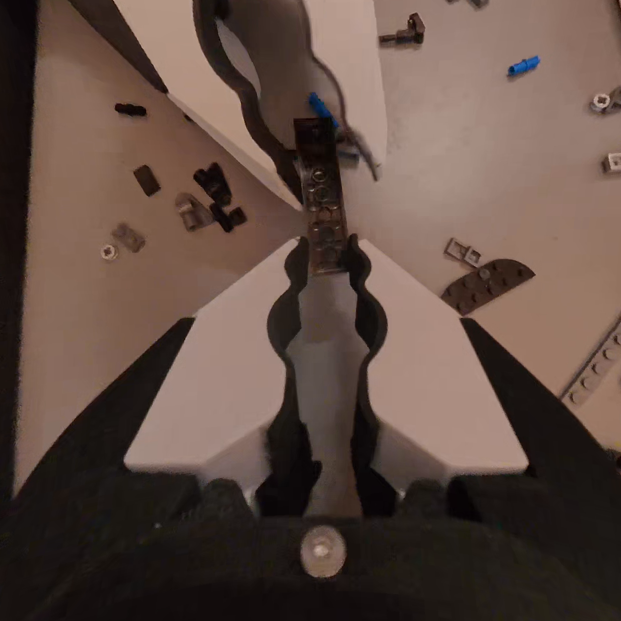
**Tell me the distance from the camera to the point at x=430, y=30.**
Approx. 19.7cm

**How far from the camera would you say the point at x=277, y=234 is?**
Approx. 19.8cm

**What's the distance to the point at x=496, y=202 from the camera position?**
Approx. 18.3cm

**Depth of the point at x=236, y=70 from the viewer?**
Approx. 13.9cm

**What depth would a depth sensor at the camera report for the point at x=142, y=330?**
Approx. 20.2cm

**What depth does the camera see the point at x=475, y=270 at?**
Approx. 18.2cm

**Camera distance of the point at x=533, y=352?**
Approx. 17.4cm

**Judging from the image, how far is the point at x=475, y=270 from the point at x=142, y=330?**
Approx. 16.6cm

